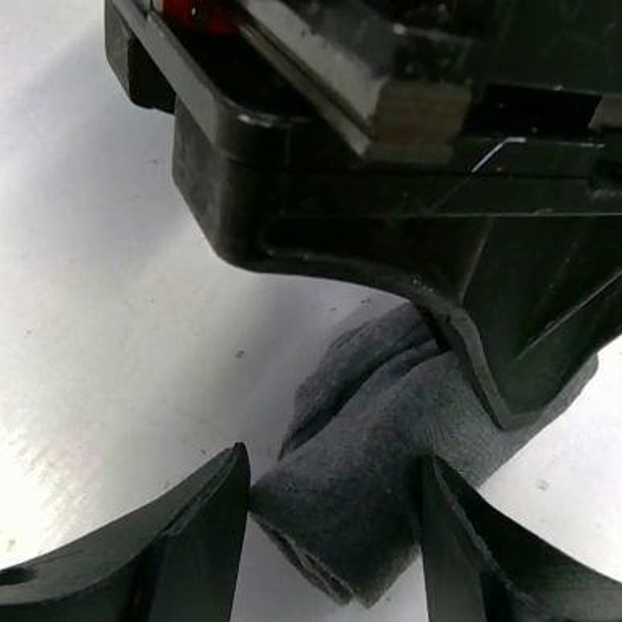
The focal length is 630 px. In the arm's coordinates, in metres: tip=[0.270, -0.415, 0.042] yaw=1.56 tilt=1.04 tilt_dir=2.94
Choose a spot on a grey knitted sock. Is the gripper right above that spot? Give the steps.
Grey knitted sock: pixel (386, 403)
Spot straight below the gripper: (332, 466)
Gap right in the picture ≈ 0.014 m
Gap up in the picture ≈ 0.015 m
Picture right, in the arm's axes = (cos(yaw), sin(yaw)) = (cos(1.56), sin(1.56)) = (0.011, 1.000)
Picture up, in the arm's axes = (-sin(yaw), cos(yaw)) = (-1.000, 0.011)
Move = gap right · picture right + gap up · picture up = 0.014 · (0.011, 1.000) + 0.015 · (-1.000, 0.011) = (-0.015, 0.014) m
Goal = tip + move = (0.270, -0.415) + (-0.015, 0.014) = (0.255, -0.401) m
Length of the move = √((-0.015)² + 0.014²) = 0.021 m
Lined up (within 0.02 m)? 0.021 ≥ 0.02, so no
